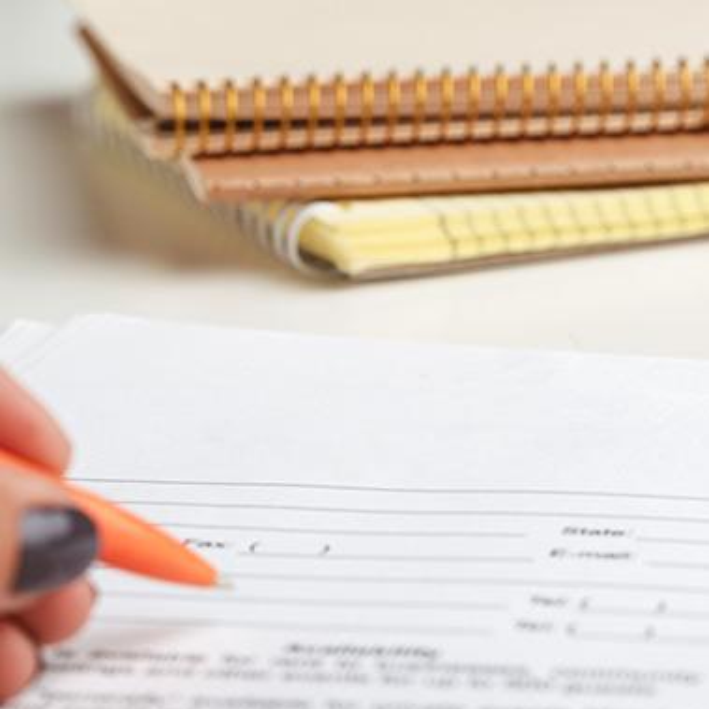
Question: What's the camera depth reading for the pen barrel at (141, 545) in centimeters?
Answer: 45.4 cm

